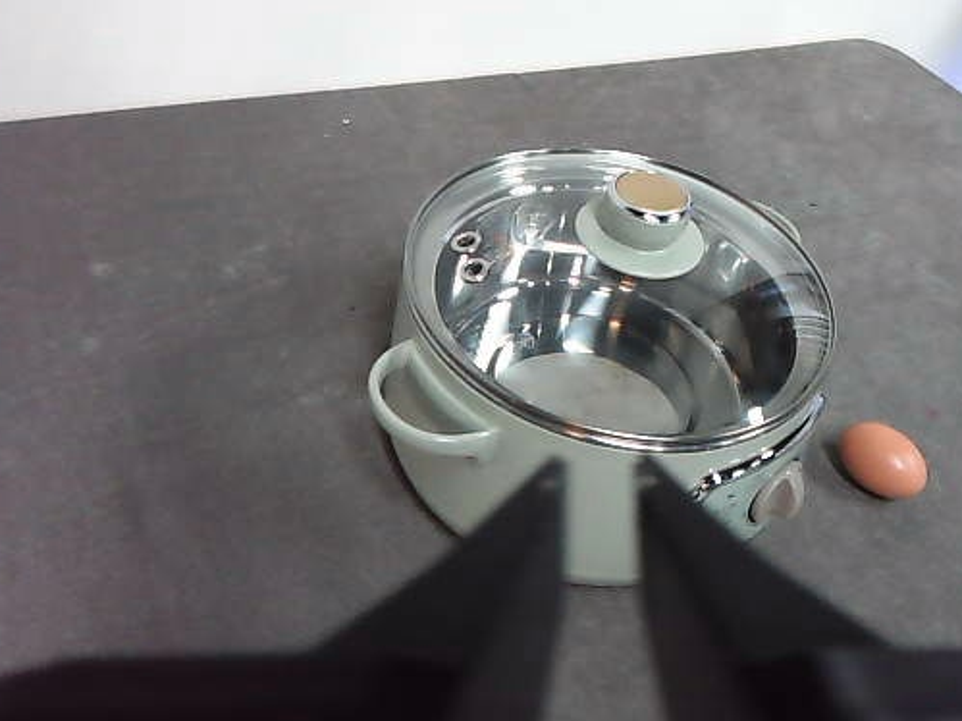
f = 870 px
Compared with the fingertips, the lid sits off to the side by 0.004 meters to the right.
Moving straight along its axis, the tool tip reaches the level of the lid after 0.423 meters.
